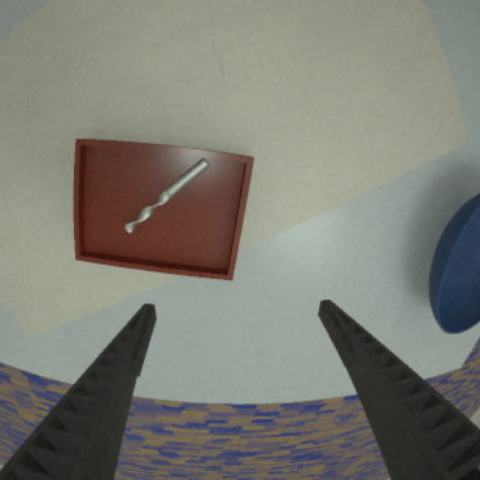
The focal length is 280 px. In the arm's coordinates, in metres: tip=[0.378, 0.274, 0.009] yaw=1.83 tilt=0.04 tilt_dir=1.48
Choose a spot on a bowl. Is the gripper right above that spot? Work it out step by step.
Bowl: at (476, 258)
Where the gripper would land: (226, 242)
Gap right in the image ≈ 0.315 m
Gap up in the image ≈ -0.033 m
Image right, in the arm's axes = (cos(yaw), sin(yaw)) = (cos(1.83), sin(1.83)) = (-0.256, 0.967)
Image up, in the arm's axes = (-sin(yaw), cos(yaw)) = (-0.967, -0.256)
Move = gap right × image right + gap up × image up = 0.315 × (-0.256, 0.967) + (-0.033) × (-0.967, -0.256) = (-0.049, 0.313) m
New position = tip + move = (0.378, 0.274) + (-0.049, 0.313) = (0.329, 0.587) m
Length of the move = √((-0.049)² + 0.313²) = 0.317 m
Lined up (within 0.02 m)? 0.317 ≥ 0.02, so no
